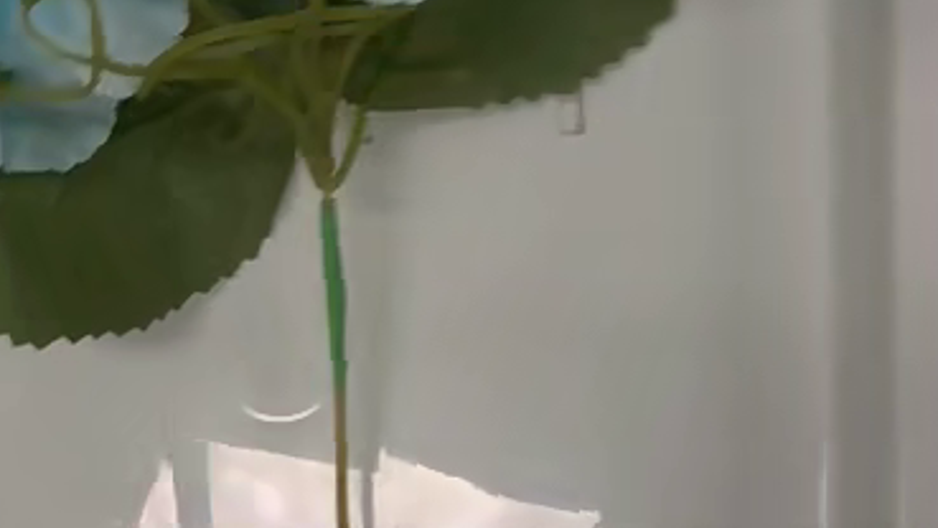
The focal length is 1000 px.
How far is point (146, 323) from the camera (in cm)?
22.4
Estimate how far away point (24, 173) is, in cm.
21.2
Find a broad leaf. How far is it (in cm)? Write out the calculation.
Pixel: (179, 194)
Opposite edges: (55, 173), (137, 325)
Size in pixels = sqrt((137 - 55)**2 + (325 - 173)**2) = 173 px
Real size ~ 3.9 cm
Distance = focal length * real size / size in pixels = 1000 * 3.9 / 173 = 22.5 cm
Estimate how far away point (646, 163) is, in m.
0.215
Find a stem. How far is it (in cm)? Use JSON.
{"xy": [331, 250], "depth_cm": 23.1}
